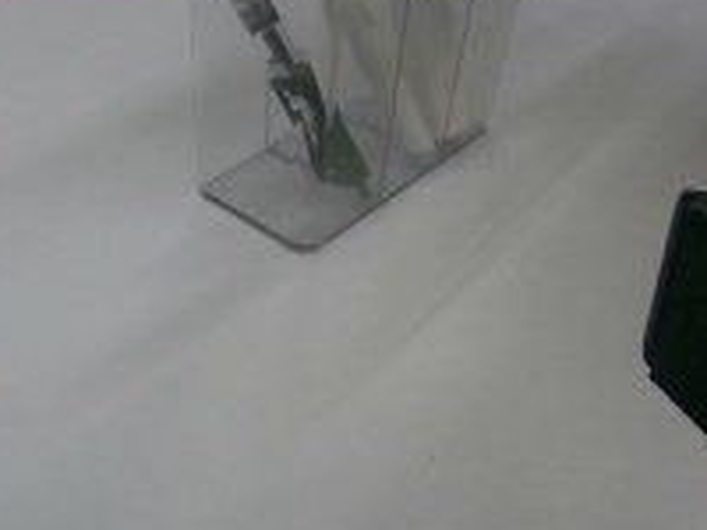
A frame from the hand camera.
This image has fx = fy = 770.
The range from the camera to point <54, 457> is 201 millimeters.
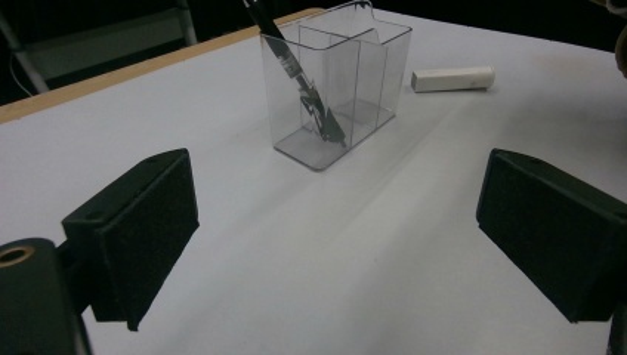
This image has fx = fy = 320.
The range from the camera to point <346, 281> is 193 millimeters.
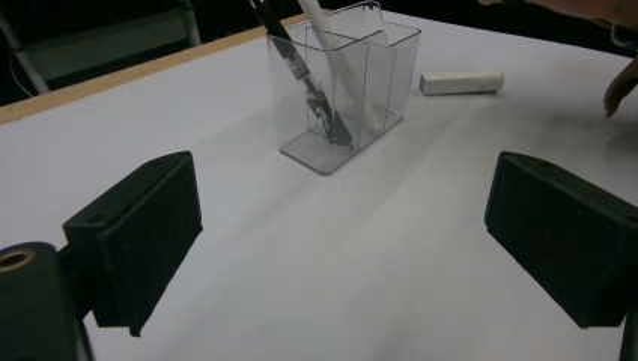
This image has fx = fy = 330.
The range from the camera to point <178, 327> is 175 millimeters.
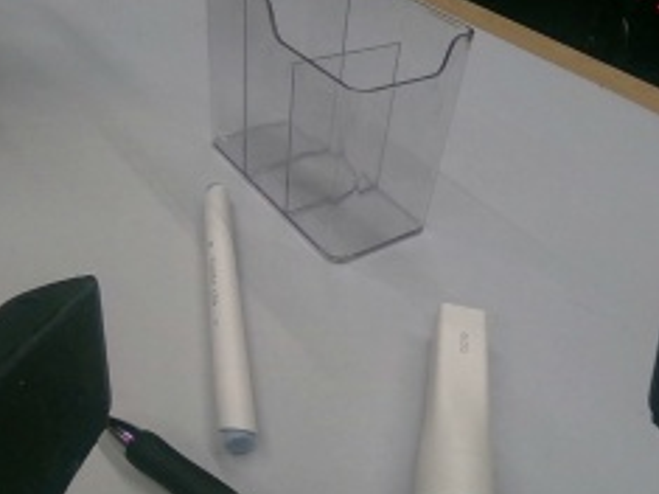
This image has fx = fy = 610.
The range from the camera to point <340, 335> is 249 millimeters.
